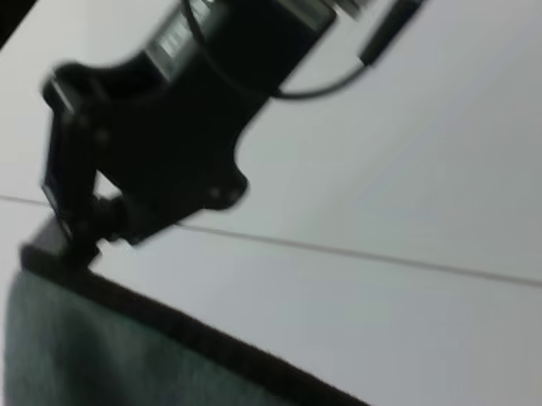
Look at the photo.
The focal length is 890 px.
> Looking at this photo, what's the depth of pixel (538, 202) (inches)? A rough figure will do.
Roughly 23 inches from the viewpoint.
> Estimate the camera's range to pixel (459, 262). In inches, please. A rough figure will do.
I'd estimate 23 inches.
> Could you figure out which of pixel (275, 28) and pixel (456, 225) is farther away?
Pixel (456, 225) is the farther one.
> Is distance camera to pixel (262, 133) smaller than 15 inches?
No.
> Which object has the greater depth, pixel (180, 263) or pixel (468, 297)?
My answer is pixel (180, 263).
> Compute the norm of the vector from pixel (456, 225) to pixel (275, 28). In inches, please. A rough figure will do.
About 12 inches, straight-line.
